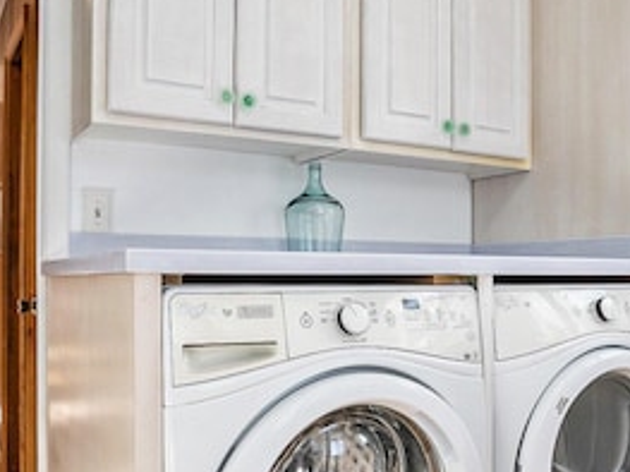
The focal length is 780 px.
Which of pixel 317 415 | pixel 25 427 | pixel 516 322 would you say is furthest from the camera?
pixel 25 427

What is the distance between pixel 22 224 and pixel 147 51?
1.48m

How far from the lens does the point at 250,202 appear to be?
2.33 metres

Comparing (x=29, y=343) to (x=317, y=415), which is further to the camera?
(x=29, y=343)

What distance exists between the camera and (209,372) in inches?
48.3

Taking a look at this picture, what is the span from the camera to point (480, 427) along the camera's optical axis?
148 centimetres

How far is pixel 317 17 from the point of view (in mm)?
2069

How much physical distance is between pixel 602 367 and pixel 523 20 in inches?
48.1

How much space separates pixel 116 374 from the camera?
1.32 m

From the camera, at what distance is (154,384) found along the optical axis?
1201 millimetres

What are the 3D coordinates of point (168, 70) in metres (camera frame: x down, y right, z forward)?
(-0.39, -0.35, 1.88)

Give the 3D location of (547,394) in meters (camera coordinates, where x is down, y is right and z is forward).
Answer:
(0.33, 0.48, 1.59)

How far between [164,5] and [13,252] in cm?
200

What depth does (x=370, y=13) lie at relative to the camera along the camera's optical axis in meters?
2.15

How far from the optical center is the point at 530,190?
2443mm

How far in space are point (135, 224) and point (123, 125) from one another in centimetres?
38

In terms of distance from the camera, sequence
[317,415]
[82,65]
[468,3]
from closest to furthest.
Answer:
[317,415] → [82,65] → [468,3]

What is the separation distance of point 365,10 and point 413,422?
3.97 ft

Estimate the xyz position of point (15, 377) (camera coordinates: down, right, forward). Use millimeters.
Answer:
(623, -1310, 3428)

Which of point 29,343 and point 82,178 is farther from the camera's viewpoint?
point 29,343

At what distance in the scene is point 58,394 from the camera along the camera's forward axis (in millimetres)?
1866

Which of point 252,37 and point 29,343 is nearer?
point 252,37

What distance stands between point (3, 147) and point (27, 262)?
39.2 inches
